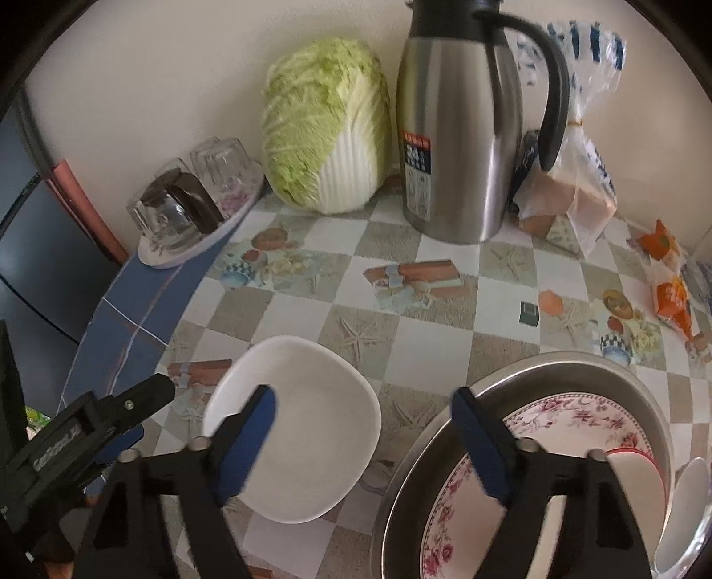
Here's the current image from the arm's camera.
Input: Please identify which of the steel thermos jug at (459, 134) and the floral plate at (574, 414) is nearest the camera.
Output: floral plate
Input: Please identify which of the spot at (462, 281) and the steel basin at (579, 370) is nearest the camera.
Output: steel basin at (579, 370)
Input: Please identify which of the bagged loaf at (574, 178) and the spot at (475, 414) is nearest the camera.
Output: spot at (475, 414)
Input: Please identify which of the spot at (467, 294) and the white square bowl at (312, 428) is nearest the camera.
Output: white square bowl at (312, 428)
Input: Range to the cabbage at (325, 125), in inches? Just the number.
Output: 8.0
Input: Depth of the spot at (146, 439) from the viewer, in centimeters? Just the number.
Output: 20.7
